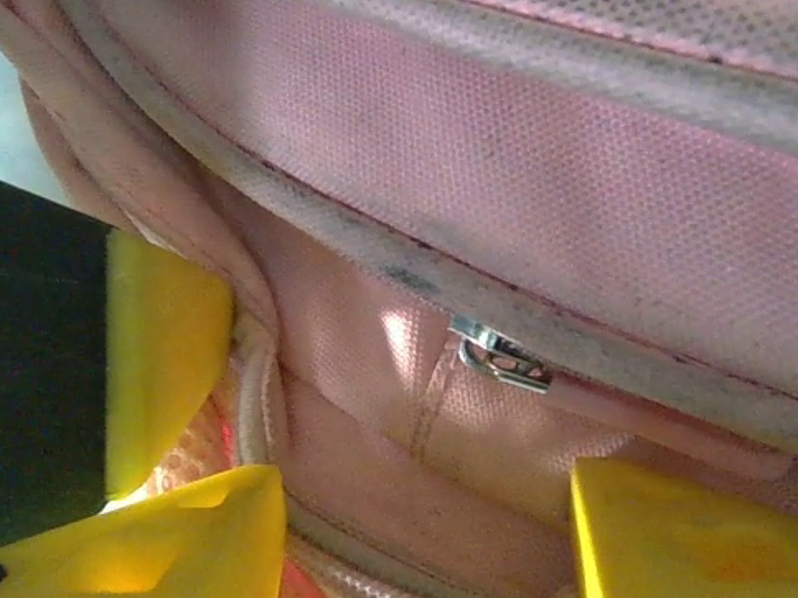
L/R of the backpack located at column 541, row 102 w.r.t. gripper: Right.
